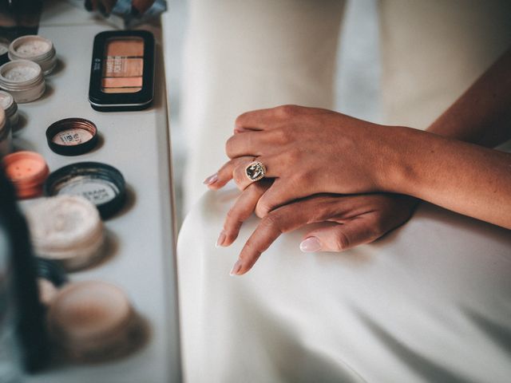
### How far away does the round makeup container near (93, 321) sit from the point where this was shot? Measure in millimetres.
Approximately 439 mm.

### How far does the camera sit from the blush compact near (122, 71)? Measure in millimetres.
That's 617 mm.

### how far away is pixel (260, 182) from the round makeup container near (93, 321)
Measure in millimetres.
They're about 197 mm apart.

### Seen from the camera, which is farther off, pixel (505, 234) or the small jar of powder near (66, 230)?
Pixel (505, 234) is further away.

